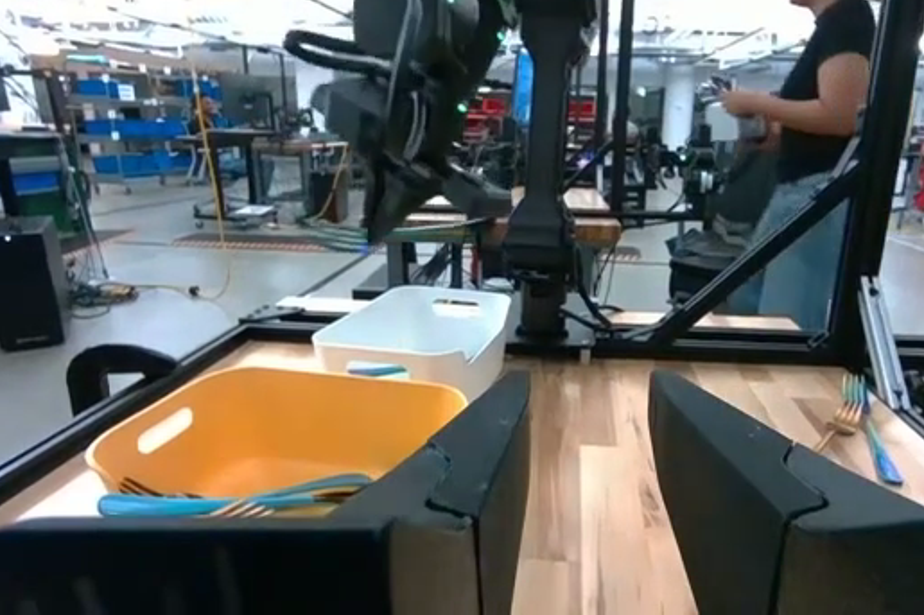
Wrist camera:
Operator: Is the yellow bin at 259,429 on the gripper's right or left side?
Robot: To bring the tool in line with the yellow bin, nudge it left.
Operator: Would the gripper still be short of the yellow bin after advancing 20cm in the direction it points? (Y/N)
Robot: Y
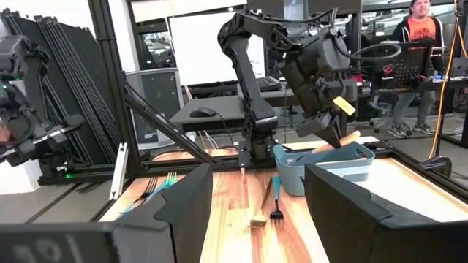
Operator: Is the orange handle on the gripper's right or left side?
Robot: To bring the tool in line with the orange handle, nudge it right.
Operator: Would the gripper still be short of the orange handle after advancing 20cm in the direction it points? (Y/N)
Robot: Y
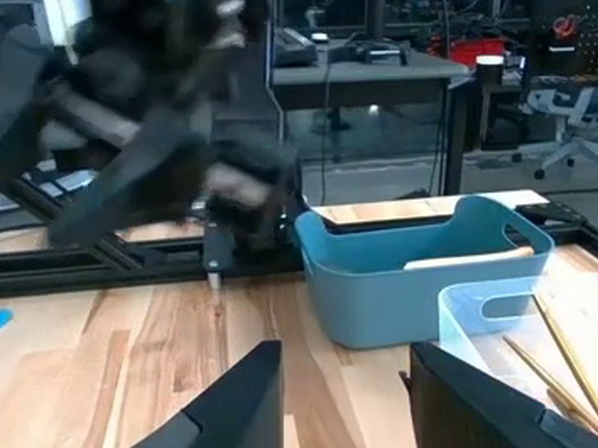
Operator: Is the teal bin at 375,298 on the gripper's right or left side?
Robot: To bring the tool in line with the teal bin, nudge it right.
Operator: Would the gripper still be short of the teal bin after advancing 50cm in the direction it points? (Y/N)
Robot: N
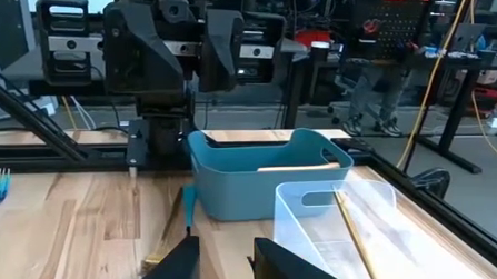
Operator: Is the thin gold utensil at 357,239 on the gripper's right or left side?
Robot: To bring the tool in line with the thin gold utensil at 357,239, nudge it right.
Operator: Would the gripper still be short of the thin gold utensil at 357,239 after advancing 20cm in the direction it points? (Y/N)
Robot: Y
